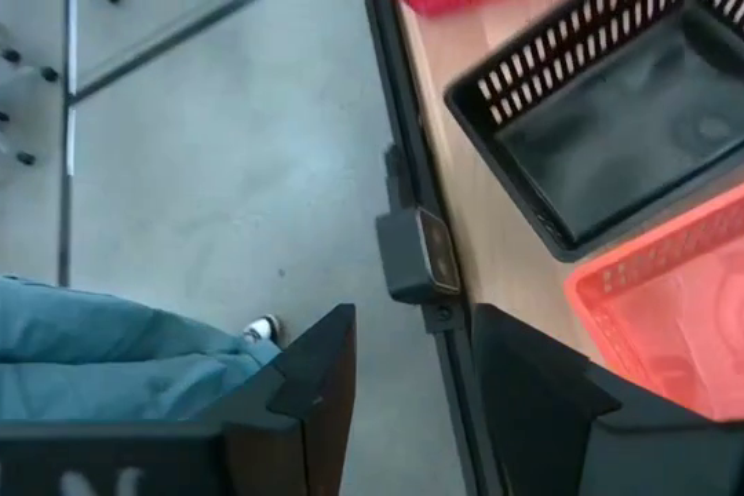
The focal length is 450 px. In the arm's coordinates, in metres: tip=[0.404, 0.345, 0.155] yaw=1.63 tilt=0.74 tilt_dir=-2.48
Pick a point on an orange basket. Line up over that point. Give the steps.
Orange basket: pixel (693, 302)
Where the gripper would land: (525, 341)
Error right in the image: about 0.081 m
Error up in the image: about 0.017 m
Image right, in the arm's axes = (cos(yaw), sin(yaw)) = (cos(1.63), sin(1.63)) = (-0.059, 0.998)
Image up, in the arm's axes = (-sin(yaw), cos(yaw)) = (-0.998, -0.059)
Move = error right * image right + error up * image up = 0.081 * (-0.059, 0.998) + 0.017 * (-0.998, -0.059) = (-0.022, 0.080) m
New position = tip + move = (0.404, 0.345) + (-0.022, 0.080) = (0.382, 0.425) m
Length of the move = sqrt((-0.022)^2 + 0.080^2) = 0.083 m
Lined up before moving (within 0.02 m)? 0.083 >= 0.02, so no
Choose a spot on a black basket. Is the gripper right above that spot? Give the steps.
Black basket: pixel (631, 98)
Where the gripper would land: (525, 341)
Error right in the image: about 0.067 m
Error up in the image: about 0.132 m
Image right, in the arm's axes = (cos(yaw), sin(yaw)) = (cos(1.63), sin(1.63)) = (-0.059, 0.998)
Image up, in the arm's axes = (-sin(yaw), cos(yaw)) = (-0.998, -0.059)
Move = error right * image right + error up * image up = 0.067 * (-0.059, 0.998) + 0.132 * (-0.998, -0.059) = (-0.136, 0.059) m
New position = tip + move = (0.404, 0.345) + (-0.136, 0.059) = (0.268, 0.404) m
Length of the move = sqrt((-0.136)^2 + 0.059^2) = 0.148 m
Lined up (within 0.02 m)? 0.148 >= 0.02, so no
